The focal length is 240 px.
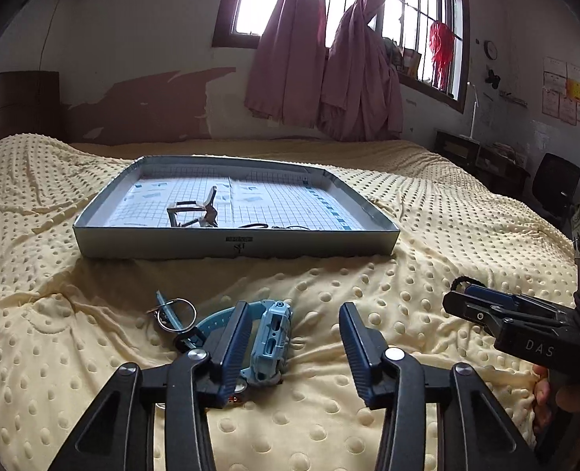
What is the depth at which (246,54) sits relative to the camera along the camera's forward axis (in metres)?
0.932

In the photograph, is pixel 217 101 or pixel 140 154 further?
pixel 217 101

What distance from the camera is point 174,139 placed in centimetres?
104.8

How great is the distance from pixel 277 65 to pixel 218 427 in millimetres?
1223

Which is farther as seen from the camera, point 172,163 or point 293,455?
point 172,163

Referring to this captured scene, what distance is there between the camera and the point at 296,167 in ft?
1.471

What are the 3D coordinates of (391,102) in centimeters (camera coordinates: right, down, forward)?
(58.2, -77.7, 116.7)

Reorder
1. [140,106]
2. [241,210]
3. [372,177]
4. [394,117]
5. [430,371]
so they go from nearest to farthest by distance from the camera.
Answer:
[430,371]
[241,210]
[372,177]
[140,106]
[394,117]

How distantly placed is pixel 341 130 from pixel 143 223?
1209 millimetres

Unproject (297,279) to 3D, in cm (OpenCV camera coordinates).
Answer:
(0.6, 3.6, 19.8)

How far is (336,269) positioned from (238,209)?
15.3 cm

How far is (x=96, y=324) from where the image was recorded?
13.3 cm

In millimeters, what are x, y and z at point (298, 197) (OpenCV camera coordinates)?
(14, -58, 374)

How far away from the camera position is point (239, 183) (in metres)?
0.391

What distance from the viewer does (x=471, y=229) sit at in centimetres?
35.7

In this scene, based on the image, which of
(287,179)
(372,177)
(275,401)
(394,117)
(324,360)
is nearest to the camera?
(275,401)

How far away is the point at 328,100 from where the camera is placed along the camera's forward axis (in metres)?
1.083

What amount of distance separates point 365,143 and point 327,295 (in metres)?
1.171

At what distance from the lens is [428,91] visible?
1.231 meters

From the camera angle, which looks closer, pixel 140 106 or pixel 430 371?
pixel 430 371

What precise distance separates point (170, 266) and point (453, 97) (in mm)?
2072

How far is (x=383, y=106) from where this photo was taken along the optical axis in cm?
117.6

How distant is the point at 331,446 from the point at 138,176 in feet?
1.411
